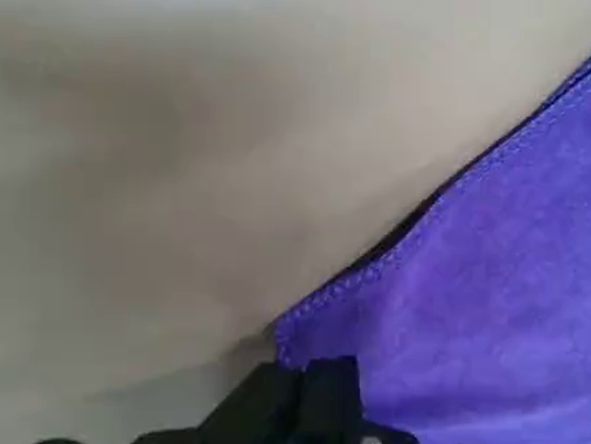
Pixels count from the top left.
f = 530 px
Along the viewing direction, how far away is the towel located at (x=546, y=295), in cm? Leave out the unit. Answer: 20.5
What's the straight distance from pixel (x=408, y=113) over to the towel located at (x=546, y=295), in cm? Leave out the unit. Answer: 10.1
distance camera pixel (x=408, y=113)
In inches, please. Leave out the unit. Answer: 6.3
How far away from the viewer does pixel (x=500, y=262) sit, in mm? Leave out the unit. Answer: 192
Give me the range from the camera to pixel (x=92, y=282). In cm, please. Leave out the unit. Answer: 15.2
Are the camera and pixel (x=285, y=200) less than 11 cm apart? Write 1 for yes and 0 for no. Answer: 0
